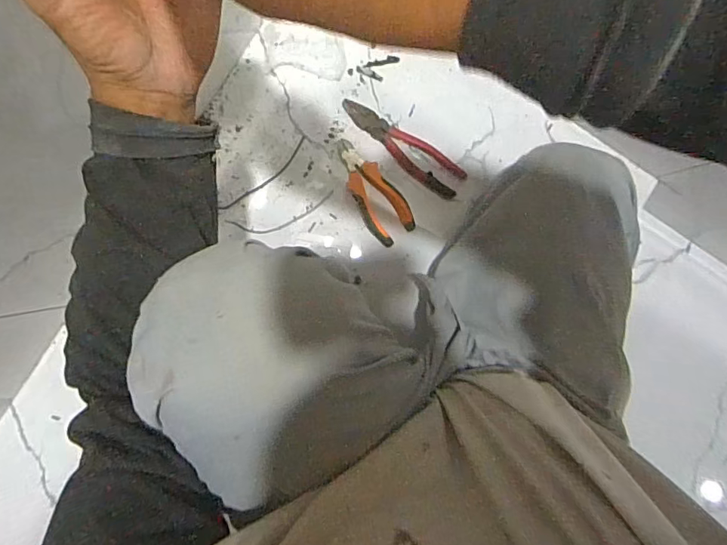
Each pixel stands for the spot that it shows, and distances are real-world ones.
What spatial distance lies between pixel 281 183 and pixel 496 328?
349 millimetres

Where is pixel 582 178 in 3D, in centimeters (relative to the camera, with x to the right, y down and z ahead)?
(25.6, -11.0, 55.4)

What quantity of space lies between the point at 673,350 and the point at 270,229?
754 millimetres

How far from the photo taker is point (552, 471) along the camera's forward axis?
278mm

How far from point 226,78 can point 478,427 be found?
56.1cm

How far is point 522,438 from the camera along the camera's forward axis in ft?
1.072

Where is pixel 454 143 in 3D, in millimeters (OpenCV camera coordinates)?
(131, -185, 684)

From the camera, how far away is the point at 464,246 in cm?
60.2

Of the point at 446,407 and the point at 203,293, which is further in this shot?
the point at 446,407

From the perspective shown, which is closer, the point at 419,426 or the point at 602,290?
the point at 419,426

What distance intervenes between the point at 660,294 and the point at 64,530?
919 mm

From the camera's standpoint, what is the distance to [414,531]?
24.5 cm

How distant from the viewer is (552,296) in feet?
1.773

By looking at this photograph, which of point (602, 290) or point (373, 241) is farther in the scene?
point (373, 241)

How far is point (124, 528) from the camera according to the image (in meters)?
0.276

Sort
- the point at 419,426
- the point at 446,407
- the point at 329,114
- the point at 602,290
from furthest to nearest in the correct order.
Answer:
1. the point at 329,114
2. the point at 602,290
3. the point at 446,407
4. the point at 419,426

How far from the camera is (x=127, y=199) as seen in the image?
0.322 meters

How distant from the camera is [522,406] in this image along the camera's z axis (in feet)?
1.270

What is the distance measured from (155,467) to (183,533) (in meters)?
0.040

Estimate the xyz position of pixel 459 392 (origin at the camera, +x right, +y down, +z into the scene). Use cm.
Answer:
(8.6, 10.6, 42.5)

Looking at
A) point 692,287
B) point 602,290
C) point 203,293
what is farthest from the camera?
point 692,287

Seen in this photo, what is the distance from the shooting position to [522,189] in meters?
0.591

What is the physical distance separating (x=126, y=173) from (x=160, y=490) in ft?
0.646
